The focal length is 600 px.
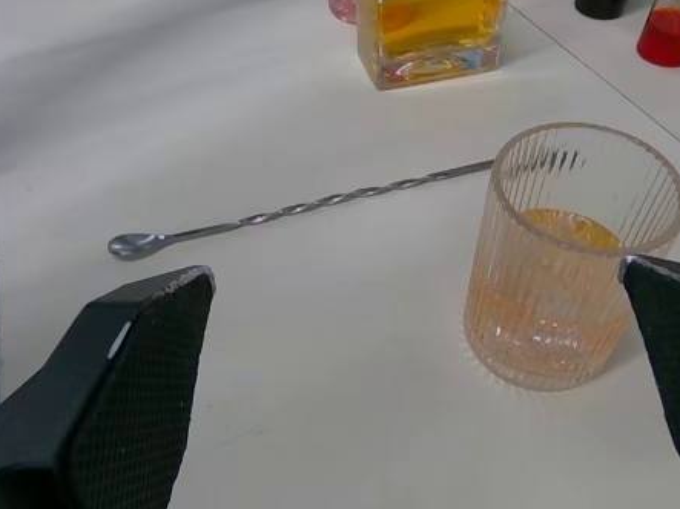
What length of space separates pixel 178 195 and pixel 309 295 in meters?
0.101

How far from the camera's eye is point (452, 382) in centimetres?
26.3

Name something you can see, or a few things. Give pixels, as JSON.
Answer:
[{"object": "glass", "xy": [574, 256]}]

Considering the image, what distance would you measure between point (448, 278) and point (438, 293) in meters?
0.011

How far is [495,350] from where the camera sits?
26.1 centimetres

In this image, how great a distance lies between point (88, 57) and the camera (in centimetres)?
42.1

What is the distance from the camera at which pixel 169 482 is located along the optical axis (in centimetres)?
8.3

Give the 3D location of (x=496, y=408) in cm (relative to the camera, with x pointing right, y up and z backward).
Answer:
(6.6, -6.5, -25.4)

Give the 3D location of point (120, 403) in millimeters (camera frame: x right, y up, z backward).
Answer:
(-24, -16, -68)

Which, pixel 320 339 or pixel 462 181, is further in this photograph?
pixel 462 181

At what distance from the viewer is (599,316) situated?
22.0 centimetres

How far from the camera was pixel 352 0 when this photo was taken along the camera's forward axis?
433mm

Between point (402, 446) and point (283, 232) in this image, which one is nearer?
point (402, 446)

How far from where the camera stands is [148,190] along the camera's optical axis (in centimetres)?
33.9

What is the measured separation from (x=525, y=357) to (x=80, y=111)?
309 millimetres

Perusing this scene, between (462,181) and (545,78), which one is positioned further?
(545,78)

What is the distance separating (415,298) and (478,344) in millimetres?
40

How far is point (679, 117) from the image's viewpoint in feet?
1.233
